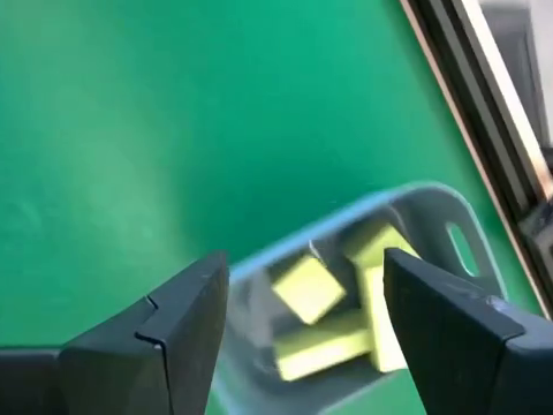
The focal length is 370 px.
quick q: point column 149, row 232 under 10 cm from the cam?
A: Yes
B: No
B
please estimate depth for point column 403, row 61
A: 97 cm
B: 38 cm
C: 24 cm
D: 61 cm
C
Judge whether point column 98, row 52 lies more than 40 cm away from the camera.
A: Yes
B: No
B
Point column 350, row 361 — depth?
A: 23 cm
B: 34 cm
A
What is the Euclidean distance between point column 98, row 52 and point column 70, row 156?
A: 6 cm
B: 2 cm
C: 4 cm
A
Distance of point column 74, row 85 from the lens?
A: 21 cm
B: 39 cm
A
